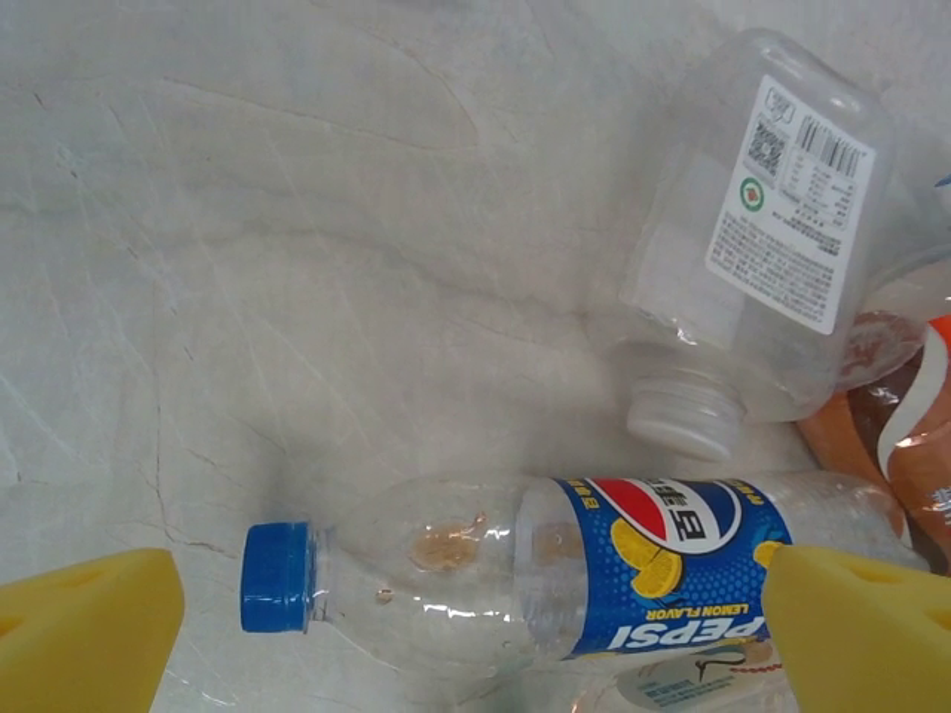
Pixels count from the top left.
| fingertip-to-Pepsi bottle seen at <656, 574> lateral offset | Right 5.6 centimetres. |
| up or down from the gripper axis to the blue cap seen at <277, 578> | Down. |
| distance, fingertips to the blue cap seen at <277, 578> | 8.7 centimetres. |
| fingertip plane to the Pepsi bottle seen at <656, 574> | 5.9 centimetres. |
